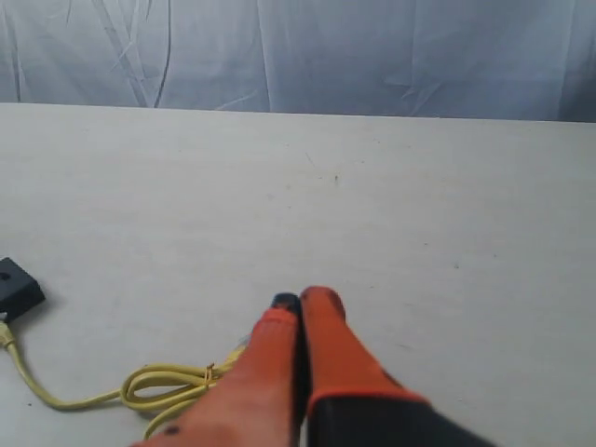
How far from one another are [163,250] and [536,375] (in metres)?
0.332

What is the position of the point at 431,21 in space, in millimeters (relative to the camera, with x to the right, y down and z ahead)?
(207, -280, 711)

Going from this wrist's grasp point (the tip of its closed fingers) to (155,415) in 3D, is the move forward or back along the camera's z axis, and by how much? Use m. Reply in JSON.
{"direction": "forward", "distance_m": 0.190}

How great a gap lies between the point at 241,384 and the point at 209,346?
294 mm

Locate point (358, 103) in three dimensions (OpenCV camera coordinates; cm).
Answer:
(10.9, -17.7, 81.1)

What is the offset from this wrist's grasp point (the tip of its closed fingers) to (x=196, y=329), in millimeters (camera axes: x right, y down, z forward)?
(-82, 66, 248)

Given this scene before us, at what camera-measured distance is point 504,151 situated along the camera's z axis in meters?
0.575

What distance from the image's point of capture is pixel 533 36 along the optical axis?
69.0 cm

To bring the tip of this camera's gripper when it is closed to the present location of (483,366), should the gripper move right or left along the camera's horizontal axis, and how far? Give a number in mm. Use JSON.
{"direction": "right", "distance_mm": 131}

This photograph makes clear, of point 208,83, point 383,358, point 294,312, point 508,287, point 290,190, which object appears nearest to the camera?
point 294,312

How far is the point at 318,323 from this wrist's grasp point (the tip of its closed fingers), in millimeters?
25

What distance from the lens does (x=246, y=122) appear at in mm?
690

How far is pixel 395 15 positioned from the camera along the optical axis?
71.8 centimetres

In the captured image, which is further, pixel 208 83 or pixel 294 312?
pixel 208 83

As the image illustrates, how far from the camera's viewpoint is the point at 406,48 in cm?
74.2

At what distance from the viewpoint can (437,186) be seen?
0.519 m

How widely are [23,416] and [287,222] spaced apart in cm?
27.1

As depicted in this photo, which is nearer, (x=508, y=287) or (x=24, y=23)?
(x=508, y=287)

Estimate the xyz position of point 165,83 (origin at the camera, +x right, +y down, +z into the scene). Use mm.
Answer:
(-250, -230, 876)

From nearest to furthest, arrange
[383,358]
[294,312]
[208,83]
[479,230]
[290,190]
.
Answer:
[294,312], [383,358], [479,230], [290,190], [208,83]

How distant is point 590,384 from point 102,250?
42.3 centimetres

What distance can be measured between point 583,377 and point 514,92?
0.540m

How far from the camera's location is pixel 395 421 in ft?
0.208

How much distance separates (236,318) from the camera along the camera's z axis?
1.231 ft

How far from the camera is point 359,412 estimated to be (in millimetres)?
66

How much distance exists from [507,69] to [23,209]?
0.703 meters
